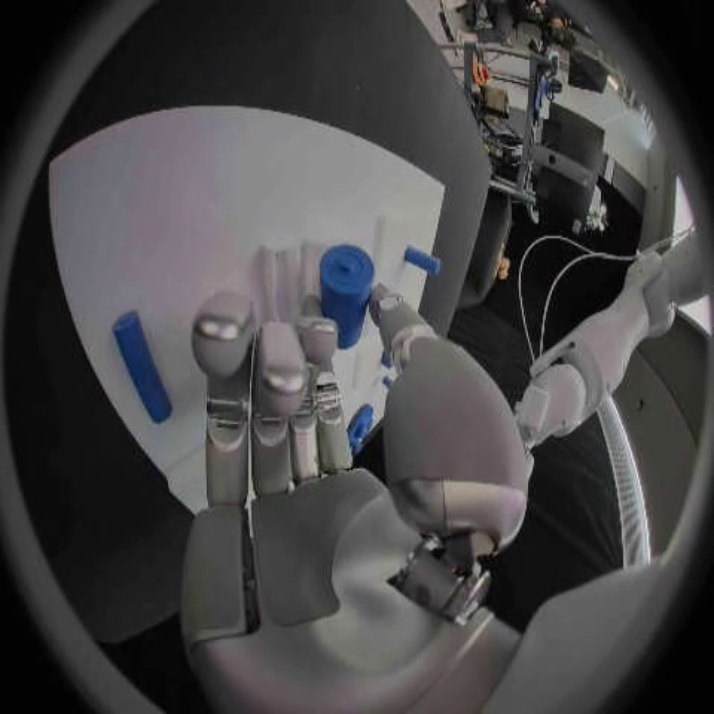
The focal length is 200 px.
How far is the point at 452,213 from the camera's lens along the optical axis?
0.306 m

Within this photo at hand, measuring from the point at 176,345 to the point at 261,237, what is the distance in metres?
0.071

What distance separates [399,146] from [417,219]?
8.1cm

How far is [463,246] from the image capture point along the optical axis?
0.435 metres

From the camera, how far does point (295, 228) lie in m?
0.116

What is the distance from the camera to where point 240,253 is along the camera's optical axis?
3.85 inches

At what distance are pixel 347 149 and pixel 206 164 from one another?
94mm

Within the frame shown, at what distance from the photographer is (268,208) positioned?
9.8cm

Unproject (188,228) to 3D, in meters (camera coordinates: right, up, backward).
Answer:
(-0.080, 0.050, -0.071)

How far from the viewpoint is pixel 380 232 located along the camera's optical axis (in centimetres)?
17.6

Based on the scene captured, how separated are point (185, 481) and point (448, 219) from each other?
1.492ft

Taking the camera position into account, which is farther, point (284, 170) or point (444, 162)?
point (444, 162)

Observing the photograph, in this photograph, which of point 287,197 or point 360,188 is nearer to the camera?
point 287,197

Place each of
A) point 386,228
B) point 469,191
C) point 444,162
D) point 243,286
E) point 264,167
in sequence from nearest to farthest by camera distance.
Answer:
point 264,167 → point 243,286 → point 386,228 → point 444,162 → point 469,191

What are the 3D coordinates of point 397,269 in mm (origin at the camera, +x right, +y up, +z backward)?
(55, 82, -224)

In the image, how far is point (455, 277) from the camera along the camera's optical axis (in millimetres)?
481

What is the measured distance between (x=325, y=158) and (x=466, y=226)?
1.439ft

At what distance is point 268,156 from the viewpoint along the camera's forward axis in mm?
83

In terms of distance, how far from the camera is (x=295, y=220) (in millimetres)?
113

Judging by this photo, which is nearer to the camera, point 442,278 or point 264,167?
point 264,167

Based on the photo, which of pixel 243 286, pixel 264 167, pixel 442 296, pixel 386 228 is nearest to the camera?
pixel 264 167

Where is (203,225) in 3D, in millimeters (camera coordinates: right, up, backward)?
(-74, 53, -76)

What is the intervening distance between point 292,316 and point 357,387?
15.0 cm
